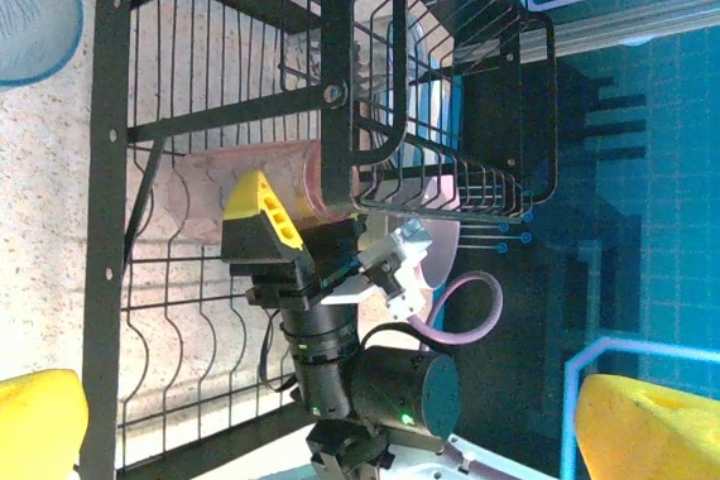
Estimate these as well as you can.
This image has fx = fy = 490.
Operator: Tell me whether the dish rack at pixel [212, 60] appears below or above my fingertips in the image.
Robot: above
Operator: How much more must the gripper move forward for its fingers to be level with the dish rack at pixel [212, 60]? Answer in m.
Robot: 0.422 metres
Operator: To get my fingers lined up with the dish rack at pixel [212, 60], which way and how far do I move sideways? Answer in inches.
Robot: 4.5 inches left
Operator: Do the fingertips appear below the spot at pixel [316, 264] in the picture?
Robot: yes
